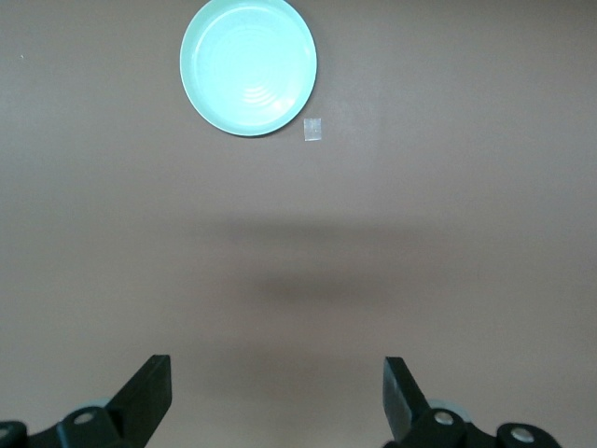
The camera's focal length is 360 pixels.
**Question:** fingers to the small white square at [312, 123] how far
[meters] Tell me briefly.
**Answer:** About 0.40 m from the small white square at [312, 123].

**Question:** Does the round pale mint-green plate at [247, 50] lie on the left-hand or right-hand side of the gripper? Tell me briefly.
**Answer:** Left, that's it.

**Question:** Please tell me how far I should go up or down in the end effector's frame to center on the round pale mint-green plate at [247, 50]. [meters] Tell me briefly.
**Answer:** Roughly 0.27 m up.

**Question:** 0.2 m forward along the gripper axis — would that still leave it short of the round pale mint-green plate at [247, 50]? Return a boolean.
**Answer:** True

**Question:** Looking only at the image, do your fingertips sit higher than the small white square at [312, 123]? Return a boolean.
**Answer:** False.

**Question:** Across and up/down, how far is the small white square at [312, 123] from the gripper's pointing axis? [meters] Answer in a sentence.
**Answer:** To center the small white square at [312, 123] on the tool axis, the gripper moves 0.02 m right and 0.18 m up.

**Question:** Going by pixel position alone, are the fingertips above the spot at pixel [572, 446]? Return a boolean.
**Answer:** True.

